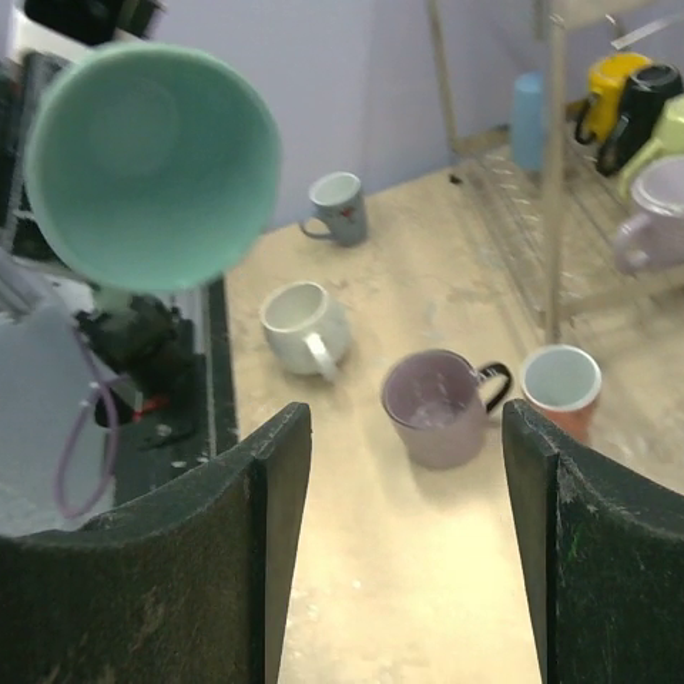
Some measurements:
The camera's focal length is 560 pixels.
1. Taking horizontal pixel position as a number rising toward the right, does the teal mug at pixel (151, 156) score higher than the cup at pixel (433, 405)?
No.
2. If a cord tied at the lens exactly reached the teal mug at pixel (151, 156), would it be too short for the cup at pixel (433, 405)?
Yes.
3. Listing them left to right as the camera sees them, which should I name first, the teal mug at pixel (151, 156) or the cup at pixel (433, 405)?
The teal mug.
